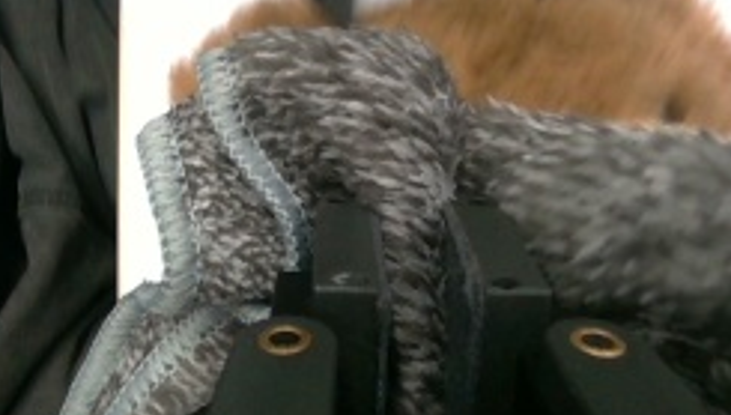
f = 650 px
1. How far does the camera sit from the knitted cloth at pixel column 660, row 201?
9.7 cm
2. dist point column 70, row 67 to the knitted cloth at pixel column 660, row 201?
32.2 cm
3. How far does point column 123, row 156 lie from the point of view of this shot?
21.6 cm
4. What's the camera depth reading for point column 326, row 120?
10.3 cm
